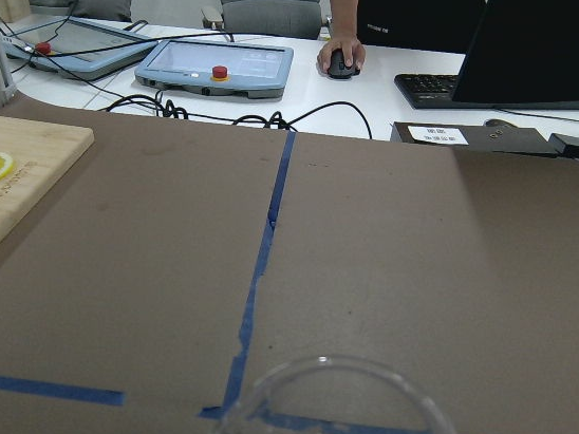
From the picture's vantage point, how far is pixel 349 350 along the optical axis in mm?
373

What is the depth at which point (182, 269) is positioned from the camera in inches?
16.83

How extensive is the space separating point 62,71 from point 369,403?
89.8 centimetres

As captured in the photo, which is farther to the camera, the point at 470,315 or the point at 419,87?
the point at 419,87

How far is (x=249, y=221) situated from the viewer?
1.598 ft

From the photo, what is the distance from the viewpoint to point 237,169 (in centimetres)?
56.0

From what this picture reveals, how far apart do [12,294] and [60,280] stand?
1.45 inches

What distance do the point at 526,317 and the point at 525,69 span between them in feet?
1.237

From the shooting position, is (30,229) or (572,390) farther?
(30,229)

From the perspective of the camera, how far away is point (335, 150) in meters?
0.607

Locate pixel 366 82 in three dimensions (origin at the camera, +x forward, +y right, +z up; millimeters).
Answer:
(1044, 164, 288)

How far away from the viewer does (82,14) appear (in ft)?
4.294

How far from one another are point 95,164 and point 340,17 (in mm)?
810

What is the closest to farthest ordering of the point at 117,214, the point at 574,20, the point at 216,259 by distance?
the point at 216,259 < the point at 117,214 < the point at 574,20

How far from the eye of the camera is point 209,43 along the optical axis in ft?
3.557

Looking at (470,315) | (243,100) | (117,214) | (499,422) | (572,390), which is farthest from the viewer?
(243,100)

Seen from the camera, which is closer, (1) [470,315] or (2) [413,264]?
(1) [470,315]

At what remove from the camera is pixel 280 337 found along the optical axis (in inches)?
14.89

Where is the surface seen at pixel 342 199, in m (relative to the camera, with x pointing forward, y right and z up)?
(0.528, 0.058, 0.019)

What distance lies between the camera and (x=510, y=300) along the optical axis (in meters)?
0.428

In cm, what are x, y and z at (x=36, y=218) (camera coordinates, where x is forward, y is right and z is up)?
(46.8, -24.4, -0.1)

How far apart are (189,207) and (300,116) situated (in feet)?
1.474

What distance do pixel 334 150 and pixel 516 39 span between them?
0.267 metres
